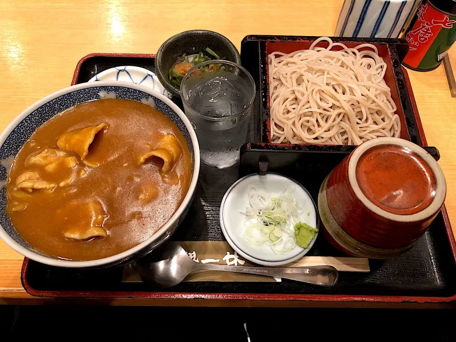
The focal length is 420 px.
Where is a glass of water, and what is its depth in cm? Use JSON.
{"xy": [218, 109], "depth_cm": 37.6}
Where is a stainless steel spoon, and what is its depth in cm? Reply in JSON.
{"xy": [185, 266], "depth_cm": 33.5}
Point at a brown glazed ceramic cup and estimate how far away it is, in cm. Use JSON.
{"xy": [381, 198], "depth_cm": 29.4}
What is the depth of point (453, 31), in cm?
40.9
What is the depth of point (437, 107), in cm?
43.2
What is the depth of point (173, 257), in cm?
33.7
